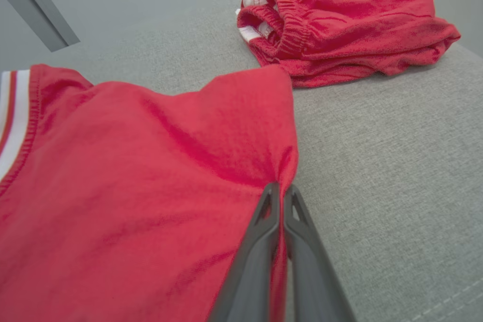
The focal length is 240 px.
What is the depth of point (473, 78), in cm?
17.8
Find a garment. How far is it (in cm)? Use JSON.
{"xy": [335, 41], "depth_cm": 16.5}
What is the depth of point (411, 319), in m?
0.10
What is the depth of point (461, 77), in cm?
17.9
